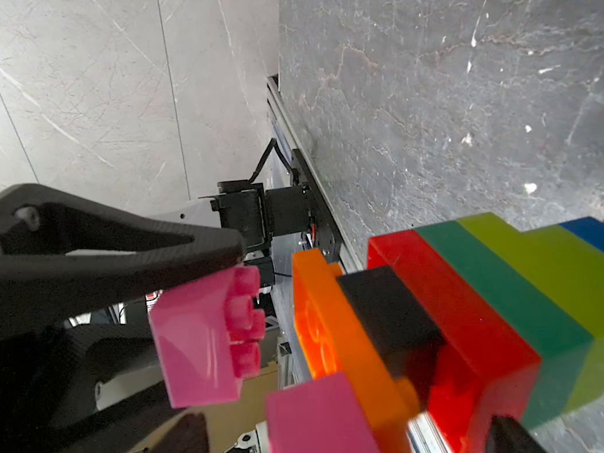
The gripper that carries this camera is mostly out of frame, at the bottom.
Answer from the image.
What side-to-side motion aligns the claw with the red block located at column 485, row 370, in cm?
3.4 cm to the right, approximately.

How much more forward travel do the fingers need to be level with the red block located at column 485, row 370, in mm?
Something like 11 mm.

